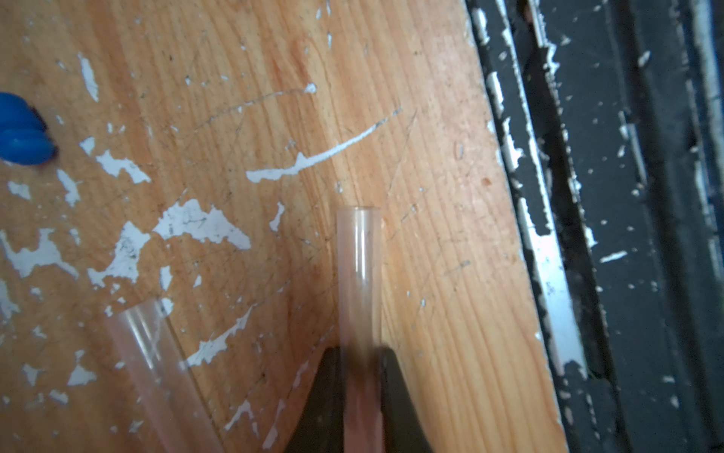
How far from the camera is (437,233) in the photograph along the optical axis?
91mm

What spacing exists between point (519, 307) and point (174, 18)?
0.16 m

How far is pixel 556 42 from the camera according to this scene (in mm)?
83

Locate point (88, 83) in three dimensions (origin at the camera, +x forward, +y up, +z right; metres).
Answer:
(0.096, 0.048, -0.105)

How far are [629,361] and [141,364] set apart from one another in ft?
0.62

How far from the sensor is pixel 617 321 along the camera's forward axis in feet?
0.30

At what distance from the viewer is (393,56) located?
0.09m

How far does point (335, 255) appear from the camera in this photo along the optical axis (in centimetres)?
9.4

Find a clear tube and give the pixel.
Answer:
(359, 274)

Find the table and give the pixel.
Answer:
(431, 196)

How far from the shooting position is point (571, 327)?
0.09 meters

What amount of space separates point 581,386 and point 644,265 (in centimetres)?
4.7

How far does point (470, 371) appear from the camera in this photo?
0.311 feet

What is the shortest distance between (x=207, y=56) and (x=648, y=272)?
0.561ft

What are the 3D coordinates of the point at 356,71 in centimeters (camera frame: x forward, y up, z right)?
(8.8, 4.8, -0.4)

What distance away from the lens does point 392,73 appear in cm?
8.7
